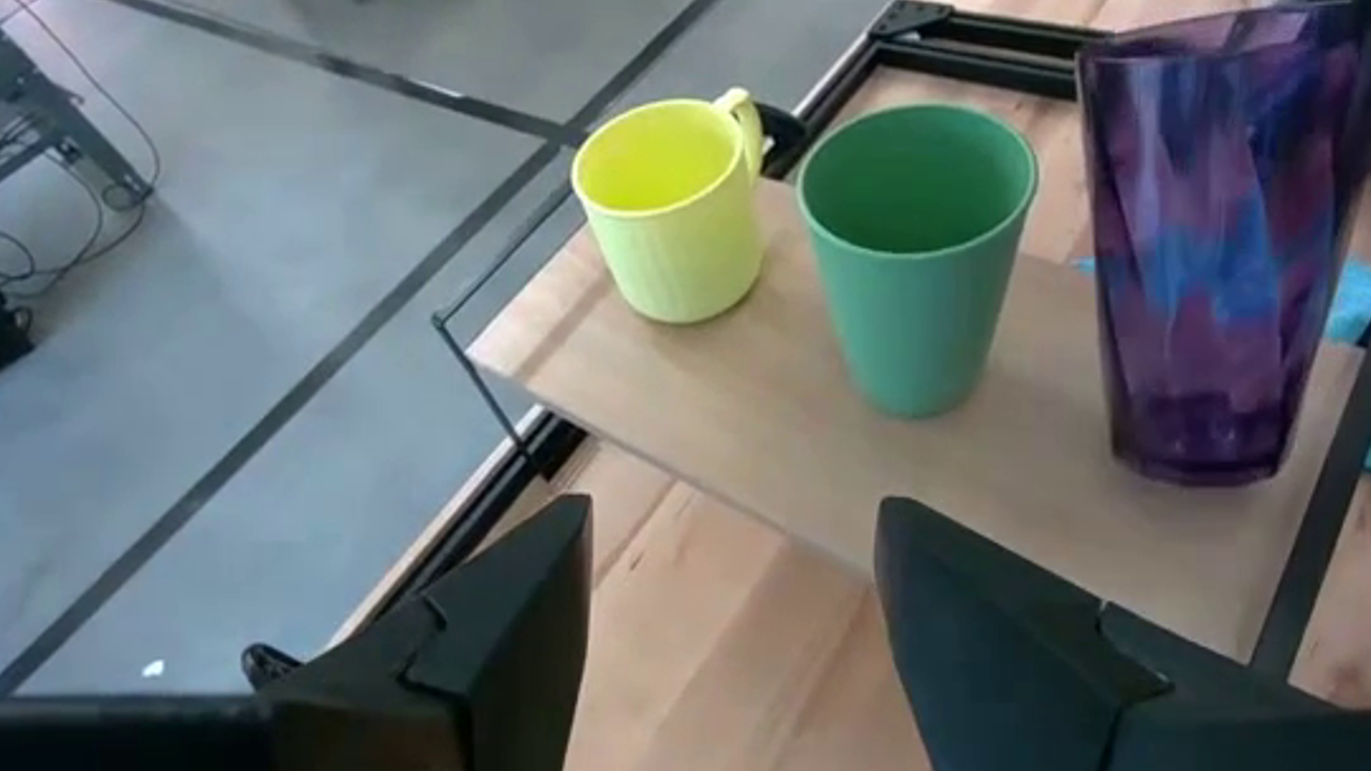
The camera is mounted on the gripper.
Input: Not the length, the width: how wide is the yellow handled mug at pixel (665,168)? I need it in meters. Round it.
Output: approx. 0.08 meters
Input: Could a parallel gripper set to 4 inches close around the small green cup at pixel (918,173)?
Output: yes
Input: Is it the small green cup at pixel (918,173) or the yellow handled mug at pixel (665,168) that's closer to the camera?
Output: the small green cup
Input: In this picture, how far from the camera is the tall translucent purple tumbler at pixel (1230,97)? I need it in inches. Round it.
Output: approx. 9 inches
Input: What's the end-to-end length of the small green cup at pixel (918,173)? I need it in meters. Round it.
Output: approx. 0.12 meters
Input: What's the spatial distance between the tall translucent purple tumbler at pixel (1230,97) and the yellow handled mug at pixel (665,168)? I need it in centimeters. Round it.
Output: approx. 27 centimeters
